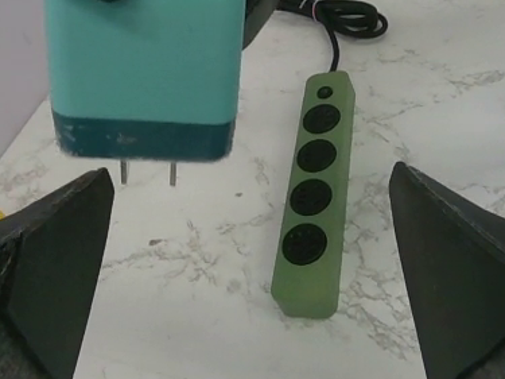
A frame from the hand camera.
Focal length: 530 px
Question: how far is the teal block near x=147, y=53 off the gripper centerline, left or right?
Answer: Left: 20 mm.

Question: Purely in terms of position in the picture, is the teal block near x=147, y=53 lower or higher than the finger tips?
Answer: Higher.

